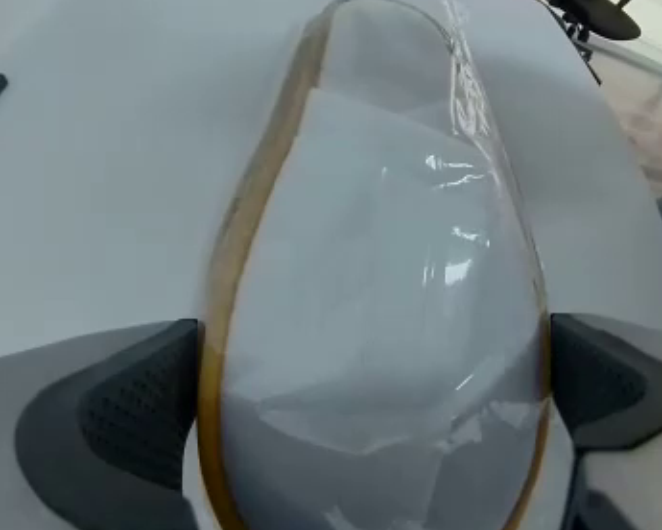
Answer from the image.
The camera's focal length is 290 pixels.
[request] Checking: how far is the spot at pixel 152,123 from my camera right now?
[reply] 14.2 centimeters
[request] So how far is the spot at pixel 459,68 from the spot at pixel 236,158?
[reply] 14.7 centimeters
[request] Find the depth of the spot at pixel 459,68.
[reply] 14.2 centimeters
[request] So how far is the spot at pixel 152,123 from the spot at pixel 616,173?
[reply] 27.8 centimeters
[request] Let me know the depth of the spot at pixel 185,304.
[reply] 11.4 centimeters
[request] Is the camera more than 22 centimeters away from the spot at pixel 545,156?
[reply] Nope
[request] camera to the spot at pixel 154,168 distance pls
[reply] 13.3 centimeters
